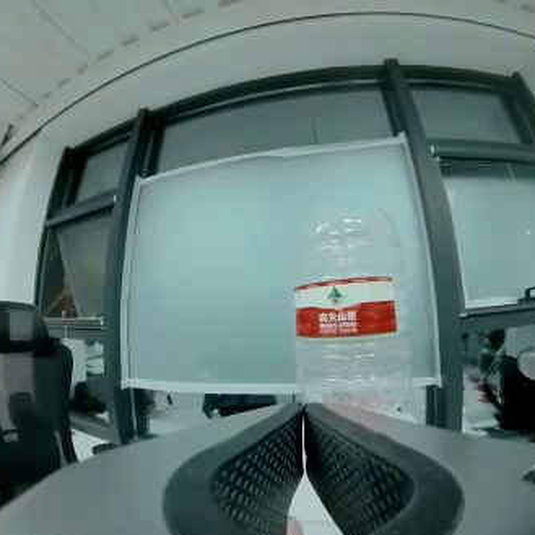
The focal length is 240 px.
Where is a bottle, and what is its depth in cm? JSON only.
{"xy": [352, 316], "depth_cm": 40.4}
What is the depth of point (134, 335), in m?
1.203
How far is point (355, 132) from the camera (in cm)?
122.1
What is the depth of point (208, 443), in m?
0.073
